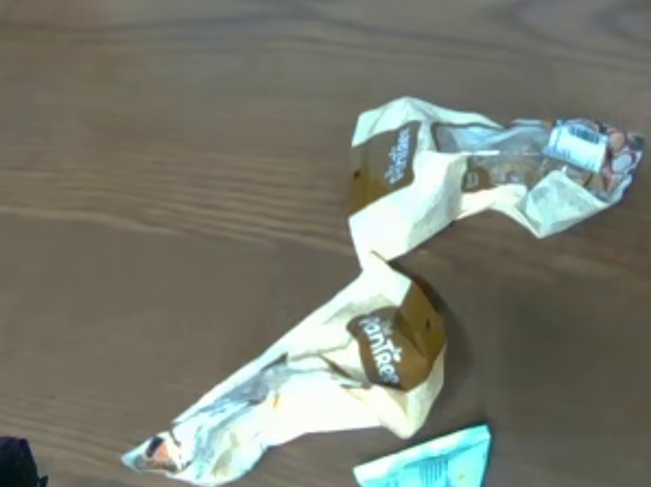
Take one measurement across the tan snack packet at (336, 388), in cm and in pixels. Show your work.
Actual span ≈ 17.5 cm
Opposite edges: (220, 484), (434, 308)
Span in the image = √((434 − 220)² + (484 − 308)²) = 277 px
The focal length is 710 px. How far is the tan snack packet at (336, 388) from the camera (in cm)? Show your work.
Distance from the camera = focal length × actual span / span in the image = 710 × 17.5 / 277 = 44.9 cm
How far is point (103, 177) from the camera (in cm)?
61.3
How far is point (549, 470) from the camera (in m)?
0.44
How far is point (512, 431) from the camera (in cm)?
45.3
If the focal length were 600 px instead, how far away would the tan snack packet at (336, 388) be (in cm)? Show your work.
Distance from the camera = focal length × actual span / span in the image = 600 × 17.5 / 277 = 37.9 cm
